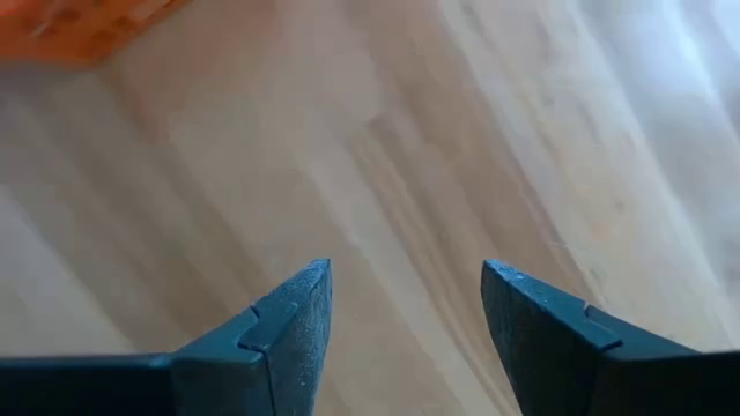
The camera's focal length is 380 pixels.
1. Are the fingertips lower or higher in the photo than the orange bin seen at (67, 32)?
Lower
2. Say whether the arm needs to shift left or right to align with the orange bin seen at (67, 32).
Left
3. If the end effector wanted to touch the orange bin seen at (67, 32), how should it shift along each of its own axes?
0.093 m left, 0.065 m up and 0.013 m forward
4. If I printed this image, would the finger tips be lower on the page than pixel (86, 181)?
Yes
